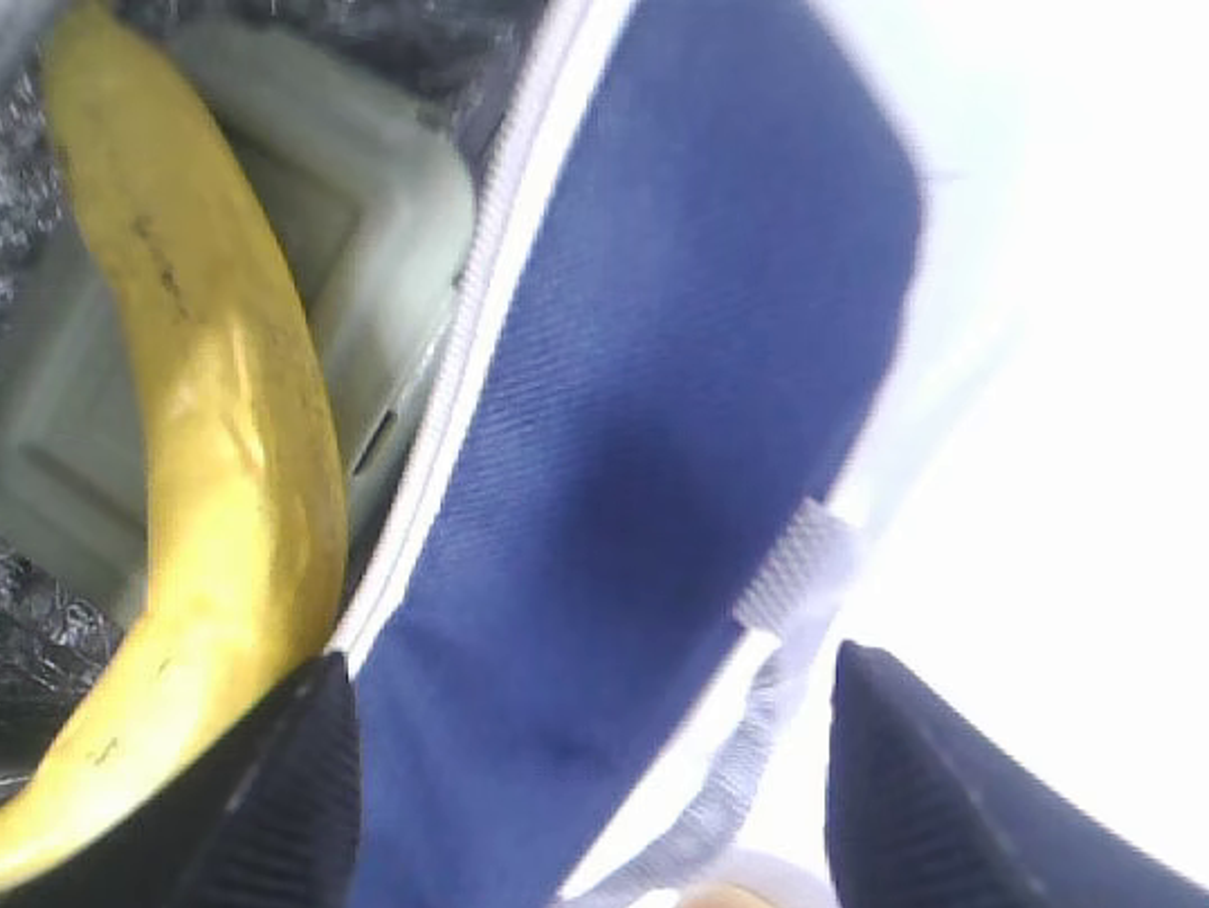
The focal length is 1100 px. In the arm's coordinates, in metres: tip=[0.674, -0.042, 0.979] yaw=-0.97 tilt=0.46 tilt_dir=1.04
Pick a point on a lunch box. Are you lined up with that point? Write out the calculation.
Lunch box: at (338, 237)
Where the gripper would land: (718, 582)
Error right in the picture ≈ -0.086 m
Error up in the picture ≈ 0.087 m
Picture right, in the arm's axes = (cos(yaw), sin(yaw)) = (cos(-0.97), sin(-0.97)) = (0.565, -0.825)
Picture up, in the arm's axes = (-sin(yaw), cos(yaw)) = (0.825, 0.565)
Move = error right * picture right + error up * picture up = -0.086 * (0.565, -0.825) + 0.087 * (0.825, 0.565) = (0.023, 0.120) m
New position = tip + move = (0.674, -0.042) + (0.023, 0.120) = (0.697, 0.078) m
Length of the move = sqrt(0.023^2 + 0.120^2) = 0.122 m
Lined up (within 0.02 m)? 0.122 >= 0.02, so no
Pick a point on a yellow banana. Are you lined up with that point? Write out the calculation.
Yellow banana: at (212, 450)
Where the gripper would land: (718, 582)
Error right in the picture ≈ -0.095 m
Error up in the picture ≈ 0.035 m
Picture right, in the arm's axes = (cos(yaw), sin(yaw)) = (cos(-0.97), sin(-0.97)) = (0.565, -0.825)
Picture up, in the arm's axes = (-sin(yaw), cos(yaw)) = (0.825, 0.565)
Move = error right * picture right + error up * picture up = -0.095 * (0.565, -0.825) + 0.035 * (0.825, 0.565) = (-0.025, 0.098) m
New position = tip + move = (0.674, -0.042) + (-0.025, 0.098) = (0.649, 0.056) m
Length of the move = sqrt((-0.025)^2 + 0.098^2) = 0.101 m
Lined up (within 0.02 m)? 0.101 >= 0.02, so no
